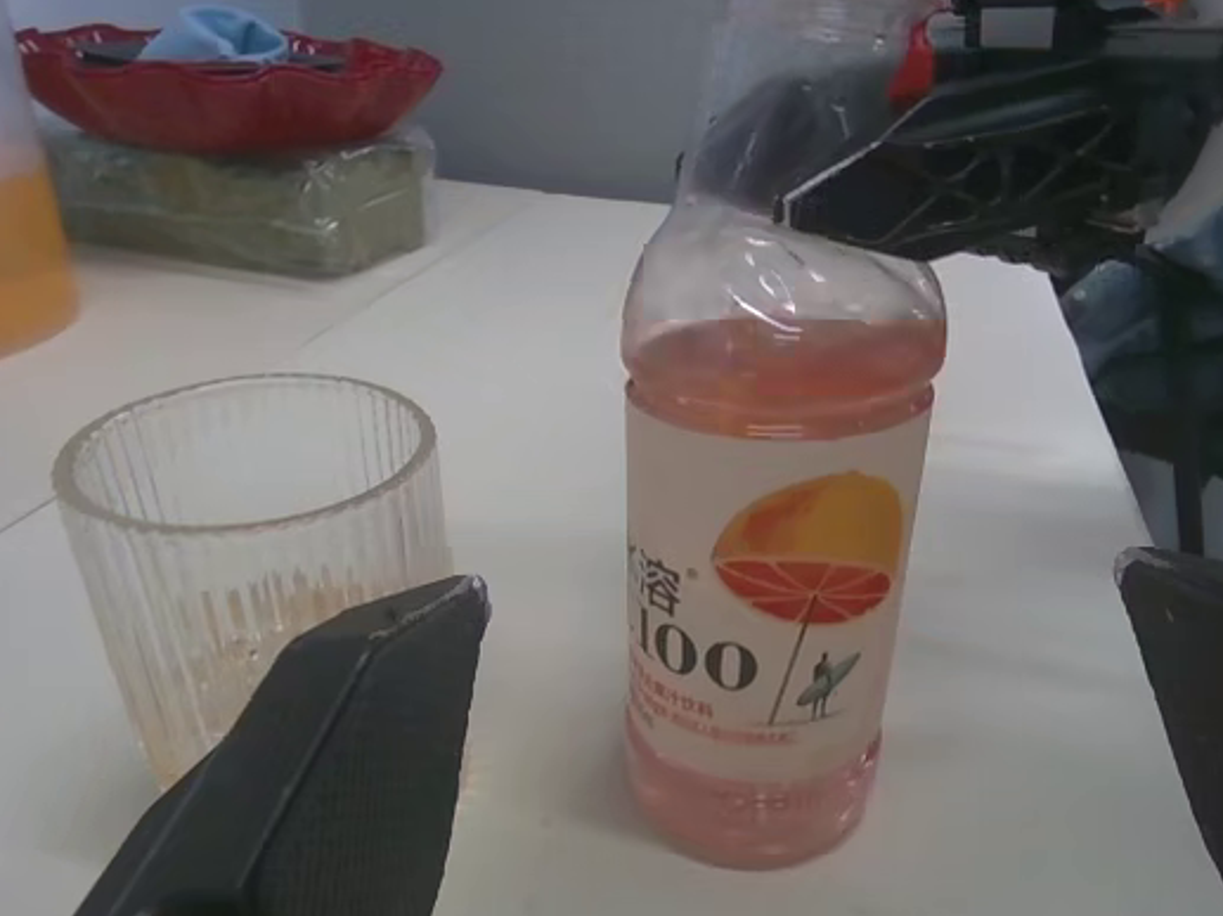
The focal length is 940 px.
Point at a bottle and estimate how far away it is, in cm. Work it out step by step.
Pixel: (784, 353)
Edge pixels: (627, 403), (930, 405)
Size in pixels = sqrt((930 - 627)**2 + (405 - 403)**2) = 303 px
Physical size ~ 5.6 cm
Distance = focal length * physical size / size in pixels = 940 * 5.6 / 303 = 17.4 cm
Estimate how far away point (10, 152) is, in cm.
40.8
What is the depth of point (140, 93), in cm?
47.6
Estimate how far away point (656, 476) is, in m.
0.17
